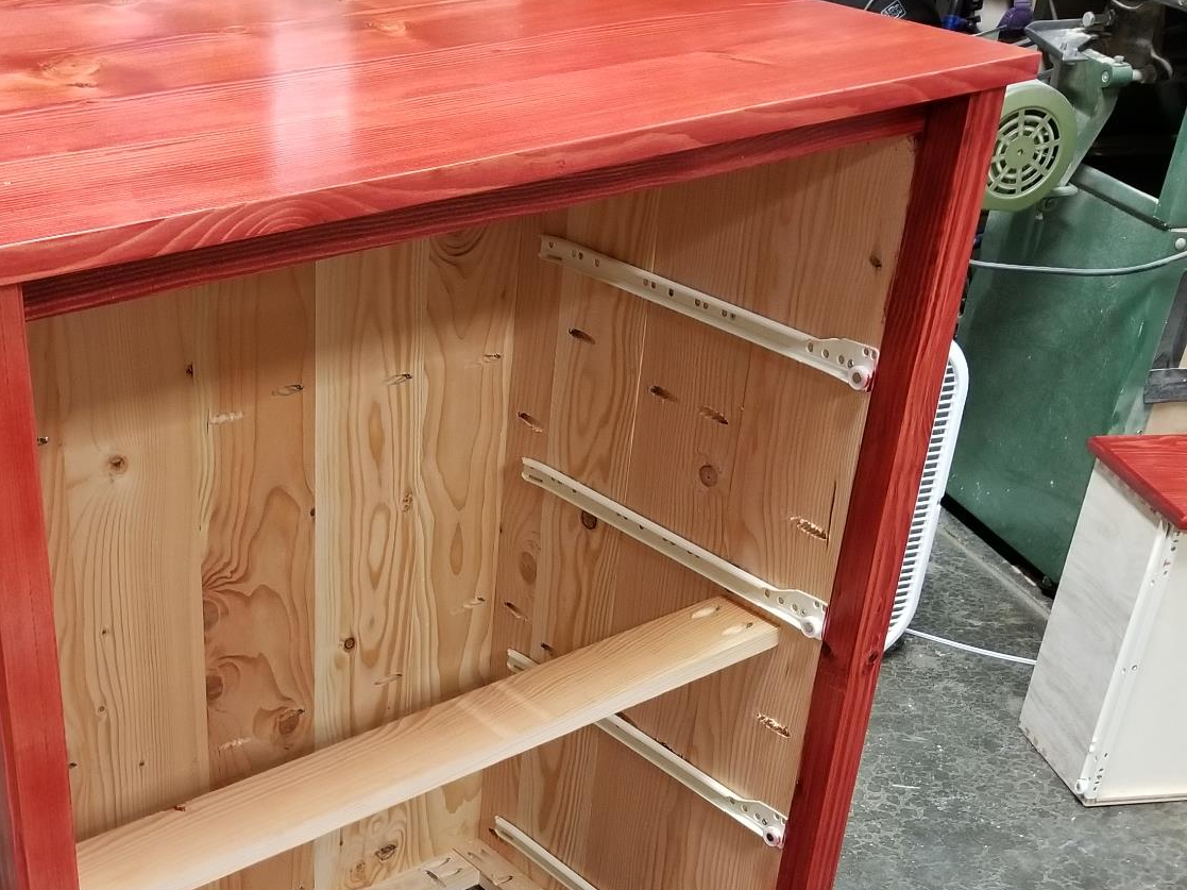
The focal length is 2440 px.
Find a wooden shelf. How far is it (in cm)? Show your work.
Position in the image: (403, 761)
Edge pixels: (82, 888), (758, 619)
Apparent size = sqrt((758 - 82)^2 + (888 - 619)^2) = 728 px
Real size ≈ 53.6 cm
Depth = focal length * real size / apparent size = 2440 * 53.6 / 728 = 179.6 cm
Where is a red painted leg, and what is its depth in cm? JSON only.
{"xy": [870, 574], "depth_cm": 187.2}
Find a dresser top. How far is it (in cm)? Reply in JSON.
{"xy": [275, 102], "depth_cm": 156.4}
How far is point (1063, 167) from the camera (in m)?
2.71
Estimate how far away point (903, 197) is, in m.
1.76
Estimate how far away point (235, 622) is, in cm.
202.2
